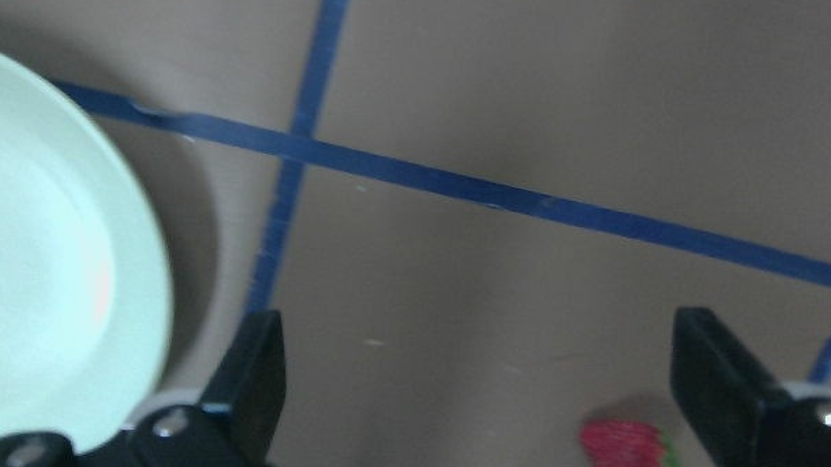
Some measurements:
left or right from the fingertips to the plate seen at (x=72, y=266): Left.
fingers to the plate forward along the tool axis: 0.09m.
